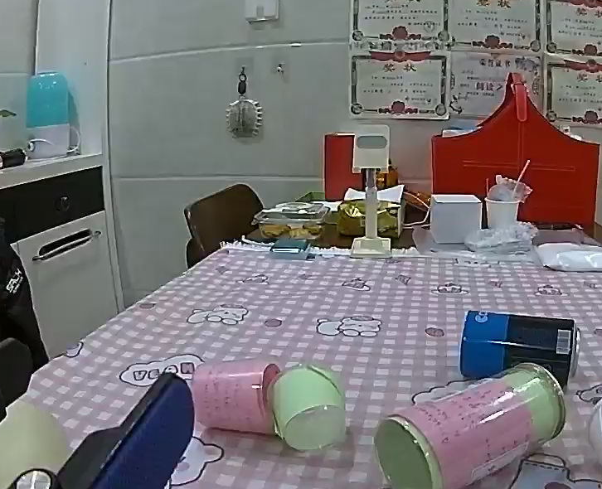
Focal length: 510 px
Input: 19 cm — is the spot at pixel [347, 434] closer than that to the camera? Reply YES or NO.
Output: NO
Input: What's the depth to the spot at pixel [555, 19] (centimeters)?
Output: Roughly 119.1 cm from the viewpoint.
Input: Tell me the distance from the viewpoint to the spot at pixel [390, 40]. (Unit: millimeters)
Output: Close to 1334 mm.
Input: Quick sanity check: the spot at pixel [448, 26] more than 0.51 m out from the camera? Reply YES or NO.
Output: YES
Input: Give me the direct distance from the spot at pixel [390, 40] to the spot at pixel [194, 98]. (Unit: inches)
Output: About 24.5 in, straight-line.
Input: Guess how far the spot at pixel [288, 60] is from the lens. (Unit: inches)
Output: It's 56.2 in away.
